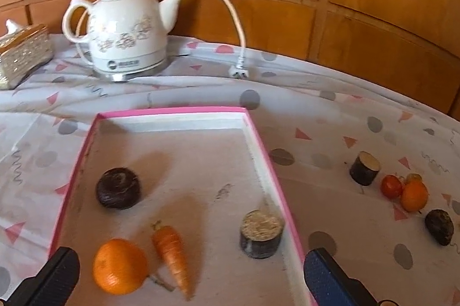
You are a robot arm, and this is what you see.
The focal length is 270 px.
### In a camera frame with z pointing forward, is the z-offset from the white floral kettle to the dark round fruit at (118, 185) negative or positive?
negative

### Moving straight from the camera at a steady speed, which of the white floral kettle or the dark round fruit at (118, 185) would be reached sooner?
the dark round fruit

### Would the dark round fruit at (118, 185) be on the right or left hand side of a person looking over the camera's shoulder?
left

